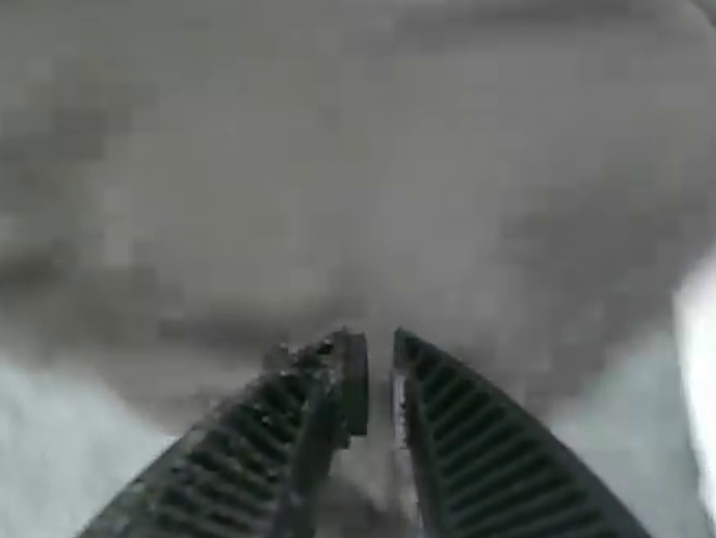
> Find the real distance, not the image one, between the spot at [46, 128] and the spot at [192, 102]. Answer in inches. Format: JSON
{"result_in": 1.4}
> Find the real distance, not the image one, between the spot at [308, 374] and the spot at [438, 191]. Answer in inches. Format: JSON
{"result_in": 3.0}
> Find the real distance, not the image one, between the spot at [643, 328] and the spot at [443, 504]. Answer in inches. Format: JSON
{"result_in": 4.7}
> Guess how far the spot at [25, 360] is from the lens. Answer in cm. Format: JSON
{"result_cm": 20.5}
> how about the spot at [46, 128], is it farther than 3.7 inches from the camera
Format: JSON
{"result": true}
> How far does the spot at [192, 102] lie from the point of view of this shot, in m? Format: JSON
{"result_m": 0.179}
